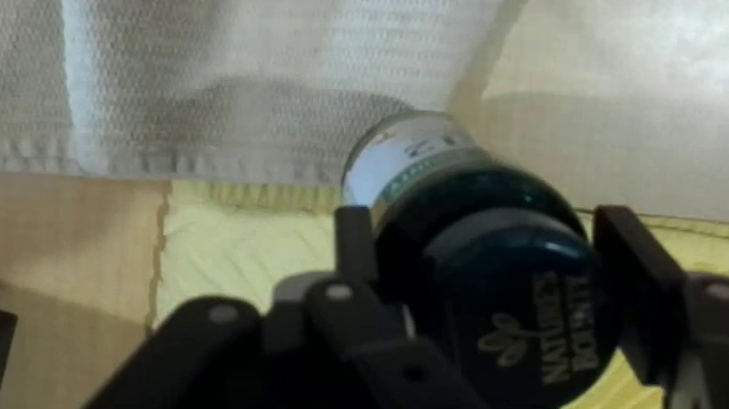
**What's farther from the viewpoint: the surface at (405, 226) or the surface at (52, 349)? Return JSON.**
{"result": "surface at (52, 349)"}

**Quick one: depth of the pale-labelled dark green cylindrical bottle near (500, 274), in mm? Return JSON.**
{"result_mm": 138}

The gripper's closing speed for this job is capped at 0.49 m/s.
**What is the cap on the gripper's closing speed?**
The closing speed is capped at 0.49 m/s.

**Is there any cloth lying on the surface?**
Yes, there is cloth lying on the surface.

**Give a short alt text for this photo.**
Black gripper around a dark green Nature's Bounty bottle

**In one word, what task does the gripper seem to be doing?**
Grasping

